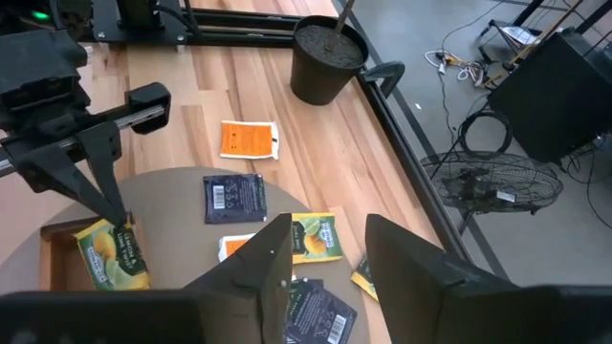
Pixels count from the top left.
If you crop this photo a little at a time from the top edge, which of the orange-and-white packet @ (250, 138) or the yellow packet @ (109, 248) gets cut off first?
the orange-and-white packet
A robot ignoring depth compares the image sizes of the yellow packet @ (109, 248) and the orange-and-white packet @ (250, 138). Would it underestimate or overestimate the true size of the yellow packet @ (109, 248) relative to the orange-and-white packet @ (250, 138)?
overestimate
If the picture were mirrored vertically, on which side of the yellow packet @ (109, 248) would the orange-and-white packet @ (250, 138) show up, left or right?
right
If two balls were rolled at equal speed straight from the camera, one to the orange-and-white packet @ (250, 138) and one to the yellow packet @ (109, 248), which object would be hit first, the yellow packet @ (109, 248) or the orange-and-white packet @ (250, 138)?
the yellow packet
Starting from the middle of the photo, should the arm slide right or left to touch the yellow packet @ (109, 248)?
left
